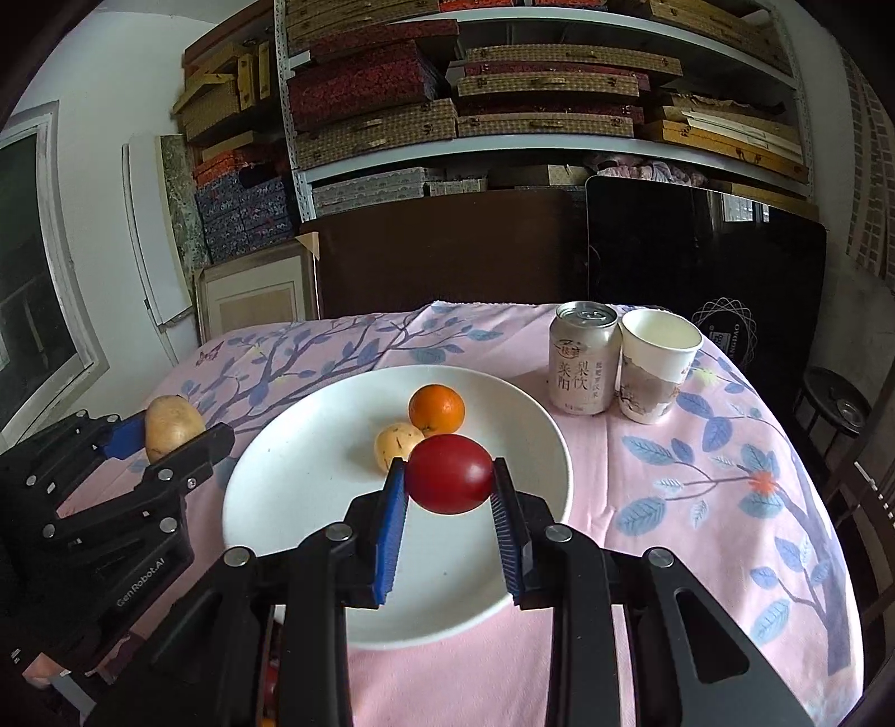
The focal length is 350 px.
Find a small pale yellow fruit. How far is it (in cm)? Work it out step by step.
Location: (395, 445)
Opposite edges: (375, 454), (420, 430)
Size in the image = √((420 - 375)² + (454 - 430)²) = 51 px
Physical size ≈ 3.9 cm
Distance from the camera = focal length · physical size / size in the image = 350 · 3.9 / 51 = 26.8 cm
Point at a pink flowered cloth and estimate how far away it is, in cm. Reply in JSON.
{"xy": [700, 476], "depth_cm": 20.6}
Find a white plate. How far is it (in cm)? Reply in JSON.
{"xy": [269, 504], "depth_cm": 23.5}
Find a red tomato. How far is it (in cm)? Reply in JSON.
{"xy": [449, 476], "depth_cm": 10.6}
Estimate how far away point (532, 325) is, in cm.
44.1
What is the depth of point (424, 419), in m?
0.27
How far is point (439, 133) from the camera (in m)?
0.82
